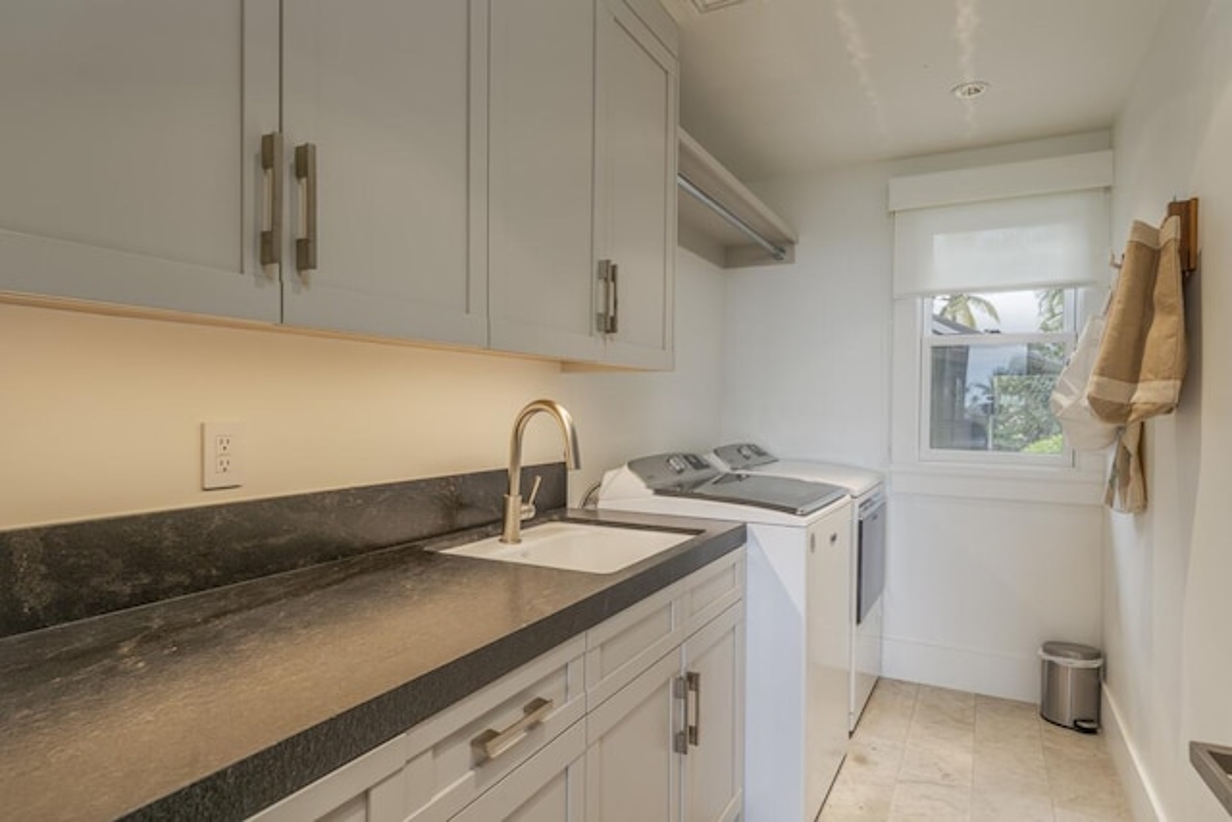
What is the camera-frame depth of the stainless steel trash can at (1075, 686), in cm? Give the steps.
Edge pixels: (1073, 642), (1073, 730)
Real size across the view ≈ 35.6 cm
Apparent size = 730 − 642 = 88 px
Focal length ≈ 680 px
Distance = focal length × real size / apparent size = 680 × 35.6 / 88 = 275.1 cm
